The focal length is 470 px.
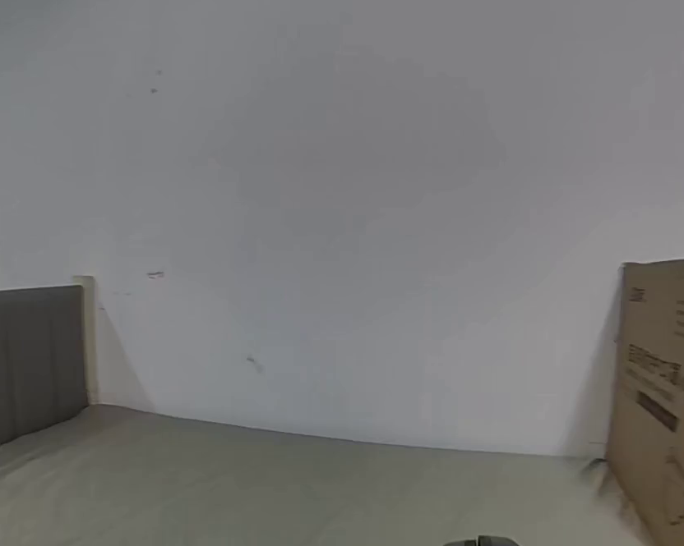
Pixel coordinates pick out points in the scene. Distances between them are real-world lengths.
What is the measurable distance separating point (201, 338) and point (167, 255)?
0.26 meters

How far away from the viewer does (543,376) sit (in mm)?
1037

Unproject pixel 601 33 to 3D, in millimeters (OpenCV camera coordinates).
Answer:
(620, -663, 1002)

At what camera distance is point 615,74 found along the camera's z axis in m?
0.99

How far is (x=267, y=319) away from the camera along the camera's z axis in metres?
1.24

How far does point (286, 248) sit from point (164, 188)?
0.44 metres

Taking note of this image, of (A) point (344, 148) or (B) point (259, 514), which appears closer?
(B) point (259, 514)

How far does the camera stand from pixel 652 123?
0.96m

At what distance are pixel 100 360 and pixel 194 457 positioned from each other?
0.63 m

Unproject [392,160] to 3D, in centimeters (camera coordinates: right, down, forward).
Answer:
(11.6, -28.1, 115.1)

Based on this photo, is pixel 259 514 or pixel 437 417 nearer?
pixel 259 514

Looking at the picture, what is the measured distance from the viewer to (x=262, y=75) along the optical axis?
1258 mm

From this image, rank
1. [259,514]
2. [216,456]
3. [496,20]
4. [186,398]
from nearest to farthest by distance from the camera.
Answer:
[259,514] < [216,456] < [496,20] < [186,398]

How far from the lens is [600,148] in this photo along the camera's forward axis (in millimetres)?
1005

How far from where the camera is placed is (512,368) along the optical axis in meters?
1.06

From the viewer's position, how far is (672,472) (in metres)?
0.58

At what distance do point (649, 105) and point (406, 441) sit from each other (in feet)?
3.54

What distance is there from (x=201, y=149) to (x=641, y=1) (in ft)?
4.19

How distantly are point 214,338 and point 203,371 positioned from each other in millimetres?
102

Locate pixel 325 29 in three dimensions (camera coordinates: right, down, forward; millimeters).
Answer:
(-81, -667, 1210)

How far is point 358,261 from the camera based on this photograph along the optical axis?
1.17 m

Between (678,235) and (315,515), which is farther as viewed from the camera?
(678,235)

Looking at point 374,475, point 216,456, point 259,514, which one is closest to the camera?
point 259,514
